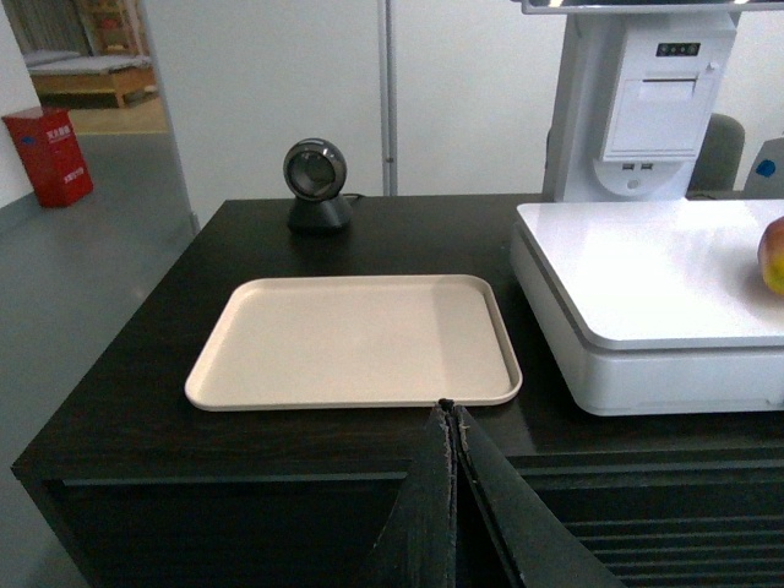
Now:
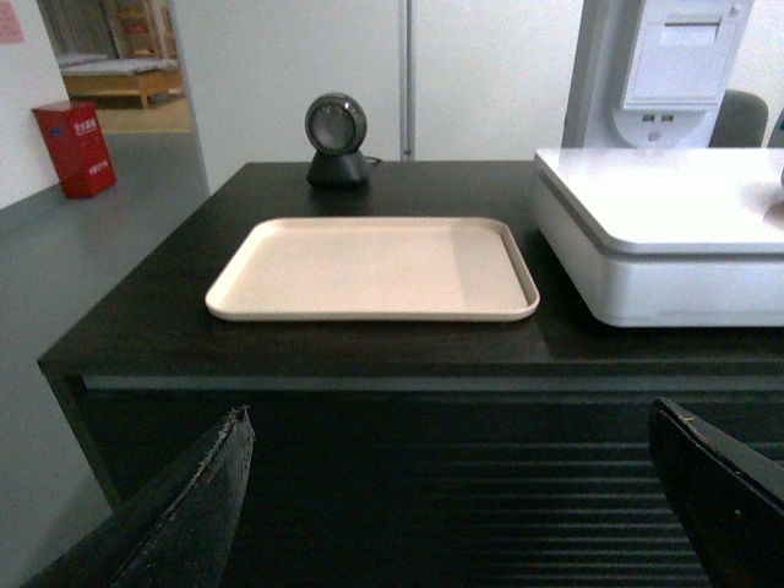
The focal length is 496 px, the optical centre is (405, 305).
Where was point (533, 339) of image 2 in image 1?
[516, 426]
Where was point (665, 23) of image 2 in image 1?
[644, 80]
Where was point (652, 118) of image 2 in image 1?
[631, 167]
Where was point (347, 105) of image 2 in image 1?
[325, 152]
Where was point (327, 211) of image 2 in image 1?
[308, 264]
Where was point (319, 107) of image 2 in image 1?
[297, 154]
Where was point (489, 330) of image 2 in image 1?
[472, 416]
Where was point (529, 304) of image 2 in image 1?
[512, 386]
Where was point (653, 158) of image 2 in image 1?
[631, 216]
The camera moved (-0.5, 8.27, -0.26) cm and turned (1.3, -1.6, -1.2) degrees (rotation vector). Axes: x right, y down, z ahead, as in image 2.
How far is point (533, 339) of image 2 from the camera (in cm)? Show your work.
In image 1: (516, 426)
Lens distortion: small
Corrected for the turn = (516, 426) rotated by (-1.3, 1.6, 1.2) degrees = (529, 441)
Disparity in y = 441 - 339 = 102 px
Pixels from centre = 441 - 305 = 136 px
Depth = (focal length × move down - pixels from centre × move ahead) / disparity = (496 × 8.27 - 136 × (-0.26)) / 102 = (4101.92 - (-35.36)) / 102 = 4137.28 / 102 = 40.6 cm
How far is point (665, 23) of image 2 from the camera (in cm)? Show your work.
In image 1: (644, 80)
Lens distortion: small
Corrected for the turn = (644, 80) rotated by (-1.3, 1.6, 1.2) degrees = (663, 96)
Disparity in y = 96 - 23 = 73 px
Pixels from centre = 96 - 305 = -209 px
Depth = (focal length × move down - pixels from centre × move ahead) / disparity = (496 × 8.27 - (-209) × (-0.26)) / 73 = (4101.92 - 54.34) / 73 = 4047.58 / 73 = 55.4 cm
